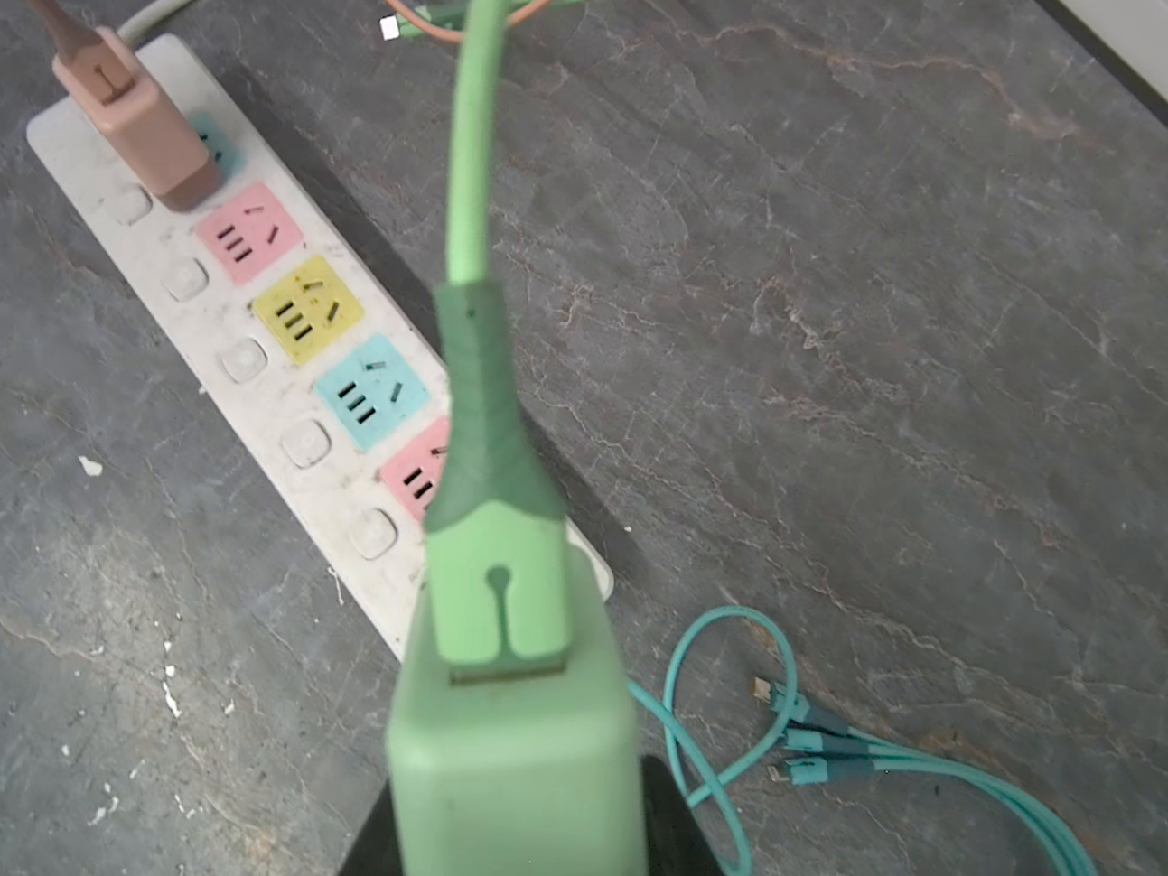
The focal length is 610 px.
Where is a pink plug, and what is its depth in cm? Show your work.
Pixel: (137, 127)
Edge pixels: (111, 143), (169, 96)
Size in pixels = √((169 − 111)² + (143 − 96)²) = 75 px
True size ≈ 2.6 cm
Distance = focal length × true size / size in pixels = 610 × 2.6 / 75 = 21.1 cm
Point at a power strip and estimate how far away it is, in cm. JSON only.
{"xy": [219, 321], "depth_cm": 24.2}
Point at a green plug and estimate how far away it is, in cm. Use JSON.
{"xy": [510, 749], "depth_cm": 5.7}
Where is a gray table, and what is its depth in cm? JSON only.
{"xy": [899, 374], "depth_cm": 27.6}
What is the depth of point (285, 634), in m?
0.24
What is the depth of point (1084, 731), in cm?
24.3
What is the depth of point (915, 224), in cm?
29.3
